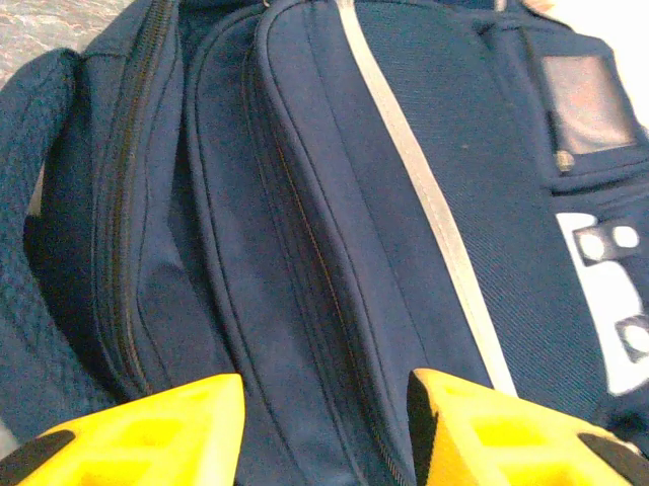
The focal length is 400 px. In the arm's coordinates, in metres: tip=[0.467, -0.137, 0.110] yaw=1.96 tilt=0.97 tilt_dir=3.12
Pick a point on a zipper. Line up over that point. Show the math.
Zipper: pixel (149, 45)
Spot straight below the gripper: (282, 395)
Gap right in the image ≈ -0.053 m
Gap up in the image ≈ 0.105 m
Image right, in the arm's axes = (cos(yaw), sin(yaw)) = (cos(1.96), sin(1.96)) = (-0.379, 0.925)
Image up, in the arm's axes = (-sin(yaw), cos(yaw)) = (-0.925, -0.379)
Move = gap right × image right + gap up × image up = -0.053 × (-0.379, 0.925) + 0.105 × (-0.925, -0.379) = (-0.077, -0.089) m
New position = tip + move = (0.467, -0.137) + (-0.077, -0.089) = (0.390, -0.226) m
Distance to move = √((-0.077)² + (-0.089)²) = 0.118 m
Lined up before moving (within 0.02 m)? 0.118 ≥ 0.02, so no
